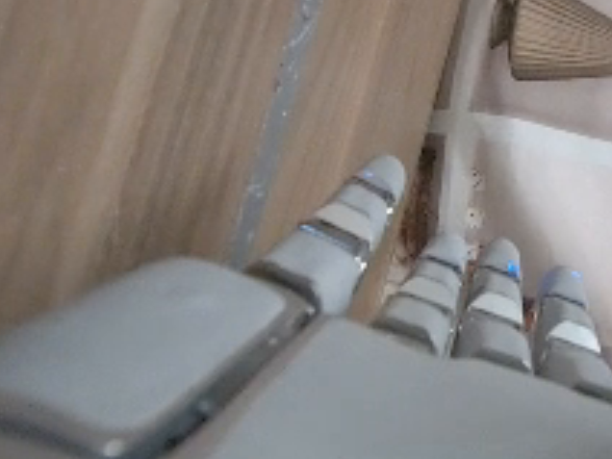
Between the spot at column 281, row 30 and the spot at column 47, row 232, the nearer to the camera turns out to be the spot at column 47, row 232.
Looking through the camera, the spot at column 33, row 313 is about 17.7 cm away.
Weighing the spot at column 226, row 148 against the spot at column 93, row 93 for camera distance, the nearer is the spot at column 93, row 93.
